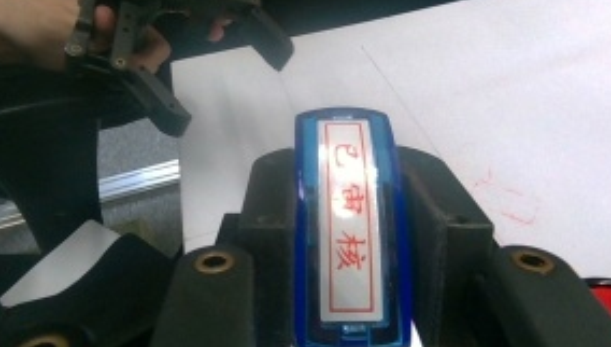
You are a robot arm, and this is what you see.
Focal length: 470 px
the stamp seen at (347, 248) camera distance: 3.4 inches
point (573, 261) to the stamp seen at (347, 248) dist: 9.8 inches
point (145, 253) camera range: 14.8 inches
